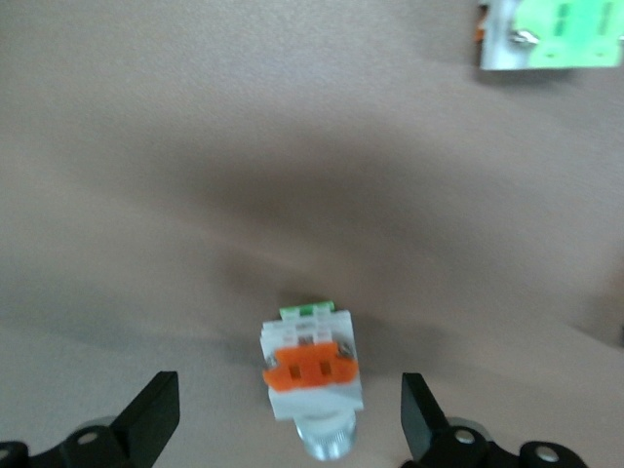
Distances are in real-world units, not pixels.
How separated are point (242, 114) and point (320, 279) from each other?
0.072 metres

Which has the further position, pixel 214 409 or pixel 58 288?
pixel 214 409

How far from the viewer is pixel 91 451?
9.7cm

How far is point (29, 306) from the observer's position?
163 mm

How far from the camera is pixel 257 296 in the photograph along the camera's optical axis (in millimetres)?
162

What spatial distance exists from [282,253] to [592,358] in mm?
153

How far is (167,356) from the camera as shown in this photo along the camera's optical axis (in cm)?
17.4

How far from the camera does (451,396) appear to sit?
7.23 inches

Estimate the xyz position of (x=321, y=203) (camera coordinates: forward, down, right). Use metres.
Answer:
(0.147, -0.014, 0.002)

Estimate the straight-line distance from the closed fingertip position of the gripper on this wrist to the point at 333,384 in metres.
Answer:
0.025

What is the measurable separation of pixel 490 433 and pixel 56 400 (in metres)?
0.219

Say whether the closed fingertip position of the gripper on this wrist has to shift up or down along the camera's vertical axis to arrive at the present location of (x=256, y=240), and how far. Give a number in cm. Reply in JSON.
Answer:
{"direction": "up", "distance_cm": 6.1}

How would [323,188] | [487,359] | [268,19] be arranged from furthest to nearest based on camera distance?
[487,359] → [323,188] → [268,19]

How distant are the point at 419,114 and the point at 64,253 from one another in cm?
15.0

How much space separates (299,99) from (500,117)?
72mm

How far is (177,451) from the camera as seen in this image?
0.197 meters

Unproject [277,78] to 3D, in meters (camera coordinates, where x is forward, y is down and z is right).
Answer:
(0.129, -0.055, -0.013)

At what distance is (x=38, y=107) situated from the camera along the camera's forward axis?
0.435ft

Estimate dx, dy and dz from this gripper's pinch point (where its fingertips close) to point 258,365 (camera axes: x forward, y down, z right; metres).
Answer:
(0.012, -0.003, -0.016)

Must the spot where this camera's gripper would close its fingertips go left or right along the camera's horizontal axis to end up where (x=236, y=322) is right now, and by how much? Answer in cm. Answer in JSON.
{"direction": "left", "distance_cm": 2.4}

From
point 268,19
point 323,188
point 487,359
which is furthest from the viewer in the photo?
point 487,359

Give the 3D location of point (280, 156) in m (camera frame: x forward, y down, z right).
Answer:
(0.140, -0.030, -0.013)

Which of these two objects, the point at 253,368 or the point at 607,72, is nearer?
the point at 607,72

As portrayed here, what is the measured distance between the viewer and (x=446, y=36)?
125 mm

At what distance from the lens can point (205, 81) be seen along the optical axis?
0.425 feet

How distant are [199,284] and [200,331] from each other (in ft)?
0.079

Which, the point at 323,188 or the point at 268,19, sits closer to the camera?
the point at 268,19
